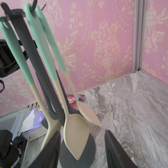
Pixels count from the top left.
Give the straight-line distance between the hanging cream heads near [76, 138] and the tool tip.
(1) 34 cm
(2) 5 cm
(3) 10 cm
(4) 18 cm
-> (4) 18 cm
